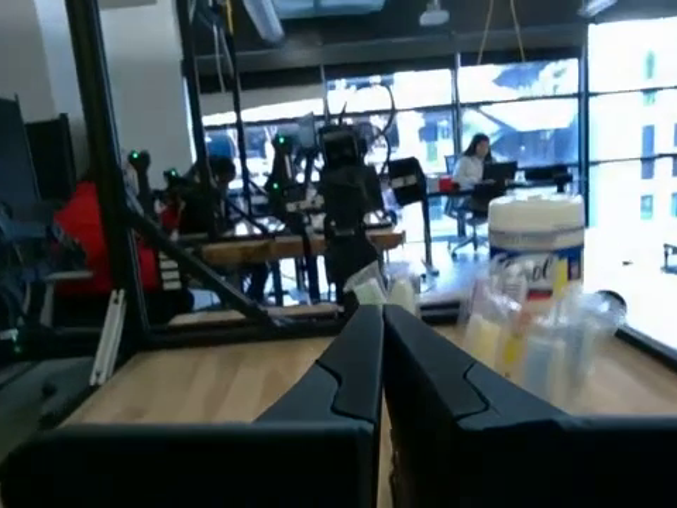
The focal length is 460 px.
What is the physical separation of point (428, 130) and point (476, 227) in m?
1.137

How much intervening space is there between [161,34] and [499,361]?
12.923 feet

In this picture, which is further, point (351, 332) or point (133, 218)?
point (133, 218)

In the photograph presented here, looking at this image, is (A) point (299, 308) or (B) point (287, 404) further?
(A) point (299, 308)

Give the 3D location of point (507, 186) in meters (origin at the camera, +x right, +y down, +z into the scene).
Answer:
(1.389, -0.552, 3.754)

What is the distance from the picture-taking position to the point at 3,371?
0.763 metres

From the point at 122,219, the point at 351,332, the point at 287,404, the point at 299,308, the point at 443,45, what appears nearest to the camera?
the point at 287,404

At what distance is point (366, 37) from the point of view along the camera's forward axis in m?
4.215

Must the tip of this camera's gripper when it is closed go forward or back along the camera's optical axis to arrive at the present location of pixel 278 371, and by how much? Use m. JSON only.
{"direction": "forward", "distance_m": 0.521}

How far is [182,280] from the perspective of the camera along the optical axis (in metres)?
1.858

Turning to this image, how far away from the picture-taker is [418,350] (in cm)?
8.0

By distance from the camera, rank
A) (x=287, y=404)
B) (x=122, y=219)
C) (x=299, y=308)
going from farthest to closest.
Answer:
(x=299, y=308)
(x=122, y=219)
(x=287, y=404)

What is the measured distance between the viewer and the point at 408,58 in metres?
4.255

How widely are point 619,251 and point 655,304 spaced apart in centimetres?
122.7

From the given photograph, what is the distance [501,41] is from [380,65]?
1142 mm

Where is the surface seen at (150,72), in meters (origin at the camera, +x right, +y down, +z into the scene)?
(-1.442, -1.389, 3.505)

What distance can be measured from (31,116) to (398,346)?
3.947m

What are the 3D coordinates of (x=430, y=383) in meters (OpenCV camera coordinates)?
(0.014, 0.019, 0.069)

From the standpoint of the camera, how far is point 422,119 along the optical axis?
14.394 feet

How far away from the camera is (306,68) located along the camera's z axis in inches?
169.63

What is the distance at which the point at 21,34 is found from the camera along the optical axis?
3129mm

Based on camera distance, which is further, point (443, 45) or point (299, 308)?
point (443, 45)

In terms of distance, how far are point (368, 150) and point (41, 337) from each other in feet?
2.113

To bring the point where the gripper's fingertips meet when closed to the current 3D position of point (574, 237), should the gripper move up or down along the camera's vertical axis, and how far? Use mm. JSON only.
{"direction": "up", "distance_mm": 35}

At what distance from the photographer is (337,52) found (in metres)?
4.267

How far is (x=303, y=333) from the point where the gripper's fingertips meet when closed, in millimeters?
646

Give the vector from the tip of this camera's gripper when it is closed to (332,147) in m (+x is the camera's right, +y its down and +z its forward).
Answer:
(-0.020, -0.150, 0.460)
